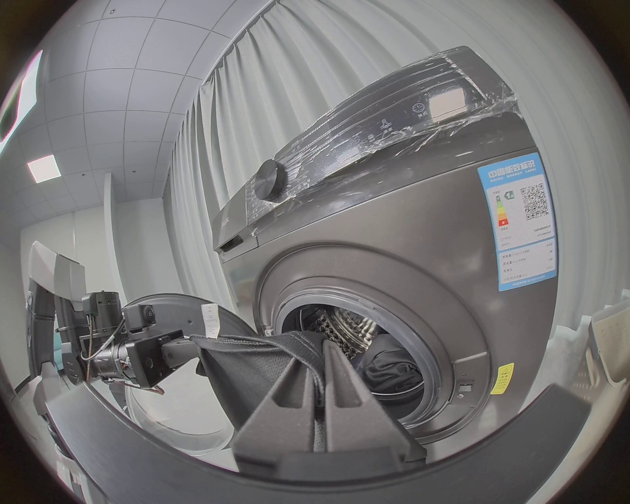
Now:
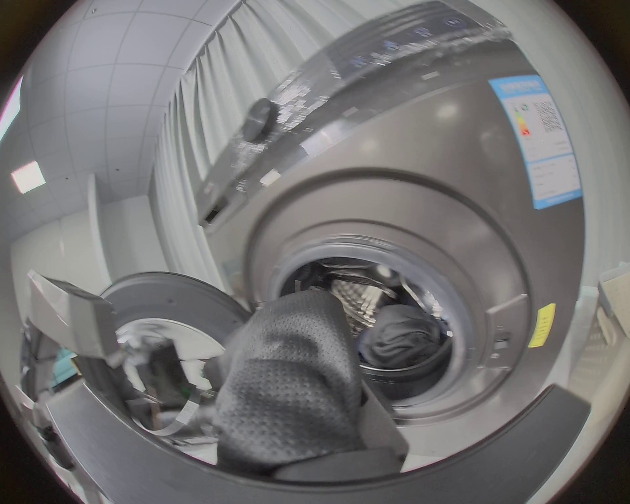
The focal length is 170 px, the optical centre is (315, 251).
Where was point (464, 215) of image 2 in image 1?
[435, 290]
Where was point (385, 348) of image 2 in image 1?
[376, 374]
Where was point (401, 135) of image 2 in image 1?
[387, 219]
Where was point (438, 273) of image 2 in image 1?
[410, 330]
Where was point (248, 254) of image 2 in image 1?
[258, 286]
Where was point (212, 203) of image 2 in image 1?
[228, 239]
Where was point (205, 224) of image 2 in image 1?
[220, 252]
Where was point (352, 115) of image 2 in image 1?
[345, 196]
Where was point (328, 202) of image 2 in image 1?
[326, 262]
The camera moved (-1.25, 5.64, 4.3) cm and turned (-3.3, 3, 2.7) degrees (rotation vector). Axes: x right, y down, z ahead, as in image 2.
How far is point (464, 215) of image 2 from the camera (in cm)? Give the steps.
Match in image 1: (435, 290)
Lens distortion: too large to triangulate
Depth ≈ 11.6 cm
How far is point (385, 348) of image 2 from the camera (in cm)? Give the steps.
Match in image 1: (376, 374)
Lens distortion: too large to triangulate
Depth ≈ 32.5 cm
